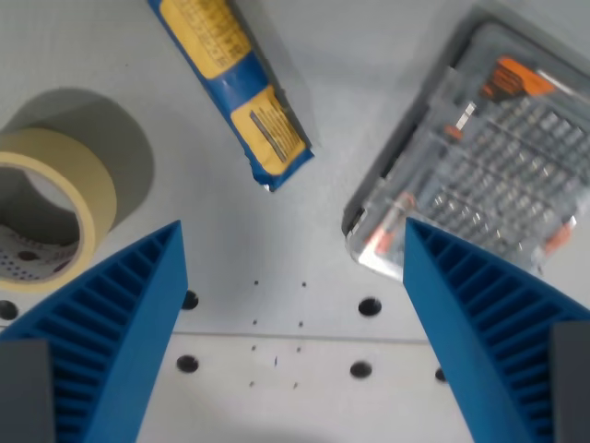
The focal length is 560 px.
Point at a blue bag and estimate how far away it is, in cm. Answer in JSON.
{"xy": [235, 83], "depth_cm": 32.7}
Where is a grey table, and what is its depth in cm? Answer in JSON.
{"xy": [277, 305], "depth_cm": 42.8}
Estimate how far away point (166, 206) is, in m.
0.391
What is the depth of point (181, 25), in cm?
31.4
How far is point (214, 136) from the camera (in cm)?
37.0
